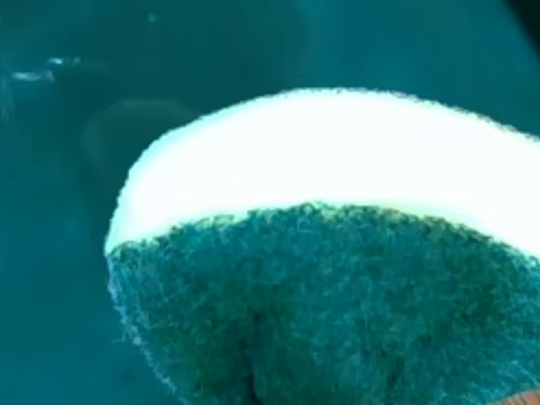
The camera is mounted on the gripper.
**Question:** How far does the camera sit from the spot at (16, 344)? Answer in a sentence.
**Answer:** The depth is 21.0 cm.

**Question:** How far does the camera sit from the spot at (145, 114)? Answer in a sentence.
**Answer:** The depth is 21.0 cm.

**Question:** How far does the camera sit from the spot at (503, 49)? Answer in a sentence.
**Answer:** The depth is 23.7 cm.

